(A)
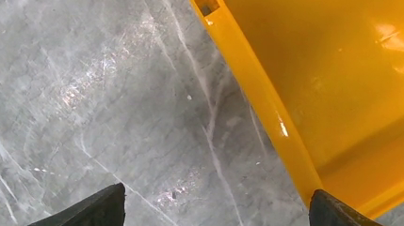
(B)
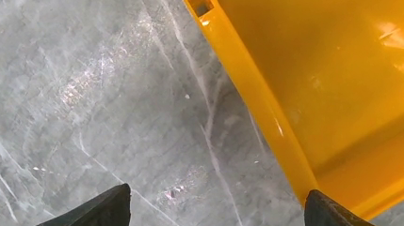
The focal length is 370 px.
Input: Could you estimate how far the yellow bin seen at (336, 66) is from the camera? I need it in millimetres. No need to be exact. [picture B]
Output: 212
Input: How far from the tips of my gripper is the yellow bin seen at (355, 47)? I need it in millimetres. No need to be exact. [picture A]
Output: 125
